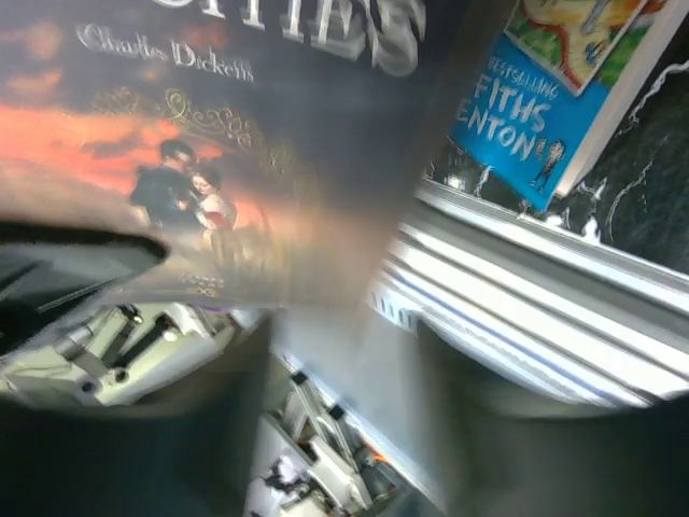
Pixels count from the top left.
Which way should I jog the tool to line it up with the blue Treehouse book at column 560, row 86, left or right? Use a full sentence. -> With respect to the fingers, the blue Treehouse book at column 560, row 86 is located on the right.
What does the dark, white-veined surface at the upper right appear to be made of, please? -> Polished marble or similar stone
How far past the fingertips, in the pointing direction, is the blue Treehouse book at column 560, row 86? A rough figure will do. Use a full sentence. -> Ignoring sideways offset, the blue Treehouse book at column 560, row 86 is ahead of the fingertips along the approach axis by 50 mm.
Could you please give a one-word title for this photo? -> Books
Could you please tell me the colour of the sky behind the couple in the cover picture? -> Orange-red and dark grey
